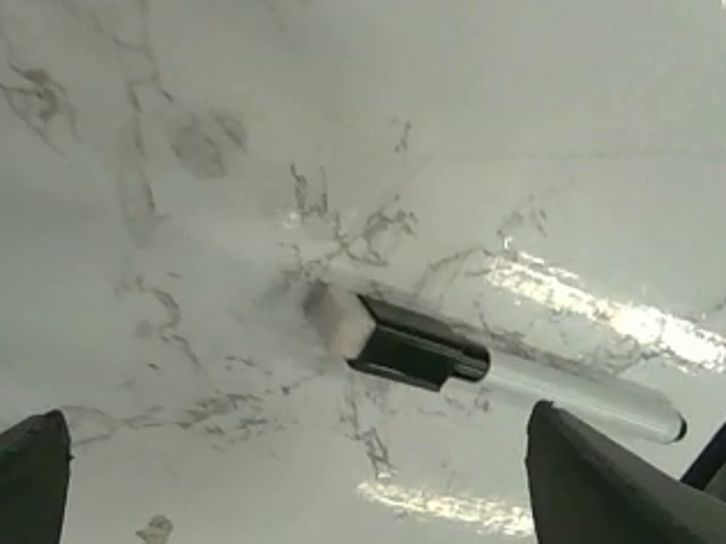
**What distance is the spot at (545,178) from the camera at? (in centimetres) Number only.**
19.3

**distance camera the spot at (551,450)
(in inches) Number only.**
5.3

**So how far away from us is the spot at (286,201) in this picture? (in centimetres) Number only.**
17.4

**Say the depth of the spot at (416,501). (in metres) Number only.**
0.225

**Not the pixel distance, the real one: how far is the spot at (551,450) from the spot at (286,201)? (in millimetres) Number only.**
70

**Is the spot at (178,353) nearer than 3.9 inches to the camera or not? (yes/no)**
no

